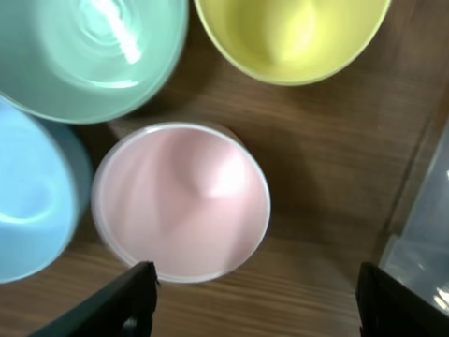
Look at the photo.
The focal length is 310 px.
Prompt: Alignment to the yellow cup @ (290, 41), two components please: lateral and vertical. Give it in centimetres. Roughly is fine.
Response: 2 cm to the right, 6 cm up

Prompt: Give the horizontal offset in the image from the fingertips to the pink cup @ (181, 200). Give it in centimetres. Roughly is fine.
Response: 5 cm to the left

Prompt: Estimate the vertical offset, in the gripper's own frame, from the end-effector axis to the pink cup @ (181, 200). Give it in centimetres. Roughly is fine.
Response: 4 cm down

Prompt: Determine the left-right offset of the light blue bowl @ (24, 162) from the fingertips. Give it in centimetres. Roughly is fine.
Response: 16 cm to the left

